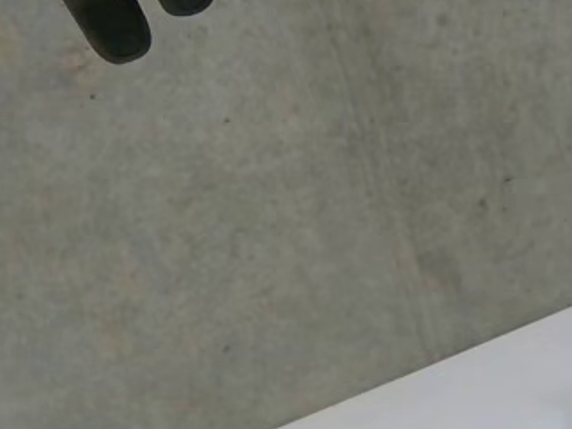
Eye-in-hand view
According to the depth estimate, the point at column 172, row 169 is 697 mm from the camera.
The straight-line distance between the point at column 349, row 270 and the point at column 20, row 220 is 319 mm.
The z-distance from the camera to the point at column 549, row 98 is 744 mm.
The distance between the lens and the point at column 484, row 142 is 739 mm.
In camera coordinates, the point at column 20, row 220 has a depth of 684 mm.
